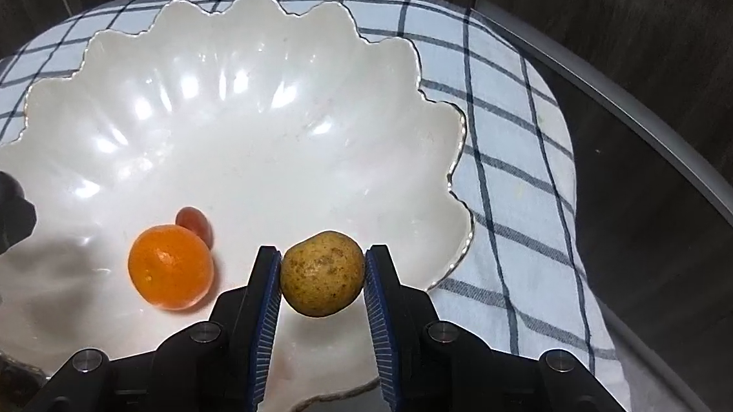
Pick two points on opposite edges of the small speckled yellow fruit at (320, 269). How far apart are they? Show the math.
True size ≈ 2.3 cm
Edges: (306, 239), (340, 310)
Size in pixels = √((340 − 306)² + (310 − 239)²) = 79 px
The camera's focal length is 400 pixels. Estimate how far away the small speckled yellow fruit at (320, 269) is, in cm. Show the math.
Distance = focal length × true size ÷ size in pixels = 400 × 2.3 ÷ 79 = 11.6 cm
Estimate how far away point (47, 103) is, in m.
0.230
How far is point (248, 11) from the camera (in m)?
0.275
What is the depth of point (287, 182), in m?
0.248
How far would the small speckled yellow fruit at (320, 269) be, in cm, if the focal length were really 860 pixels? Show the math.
Distance = focal length × true size ÷ size in pixels = 860 × 2.3 ÷ 79 = 25.0 cm
